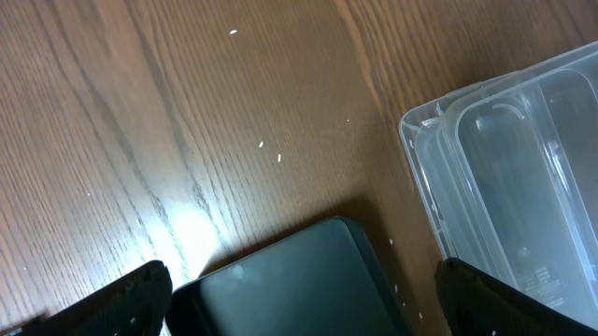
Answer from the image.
From the viewpoint of this photo, pixel (109, 216) is 0.295 metres away.
From the viewpoint of this photo, pixel (560, 34) is 0.294 metres away.
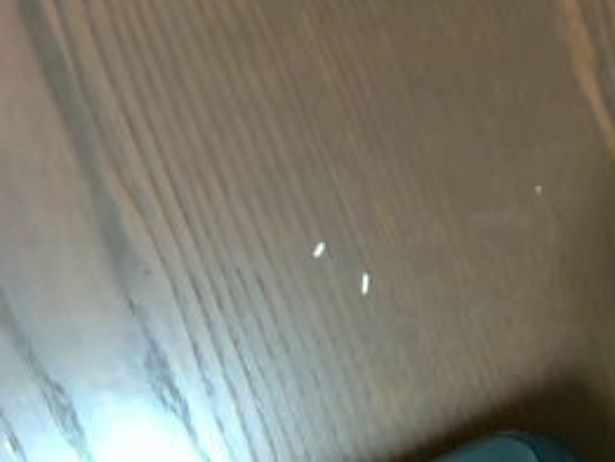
From the viewpoint of this photo, pixel (587, 182) is 0.285 metres away.
From the viewpoint of this photo, pixel (29, 34) is 0.320 metres away.
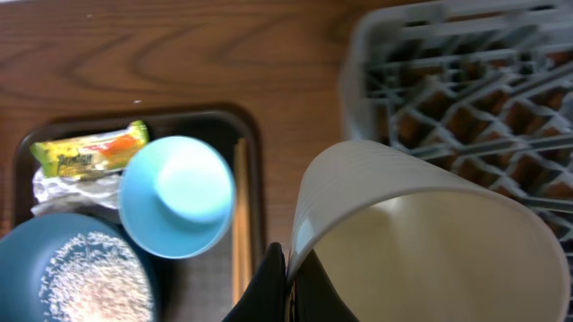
From the viewpoint of this photo, pixel (480, 182) is 0.288 metres away.
From the viewpoint of this photo, pixel (231, 212) is 0.294 metres away.
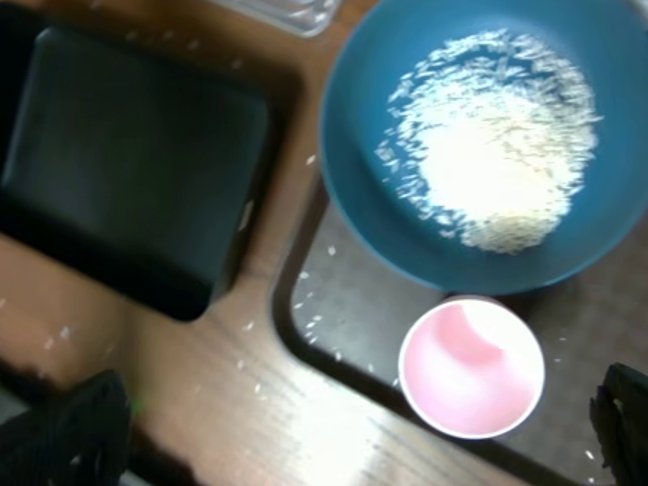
From the viewpoint of this photo, pixel (278, 343) is 0.370 metres away.
From the viewpoint of this photo, pixel (394, 63) is 0.321 metres away.
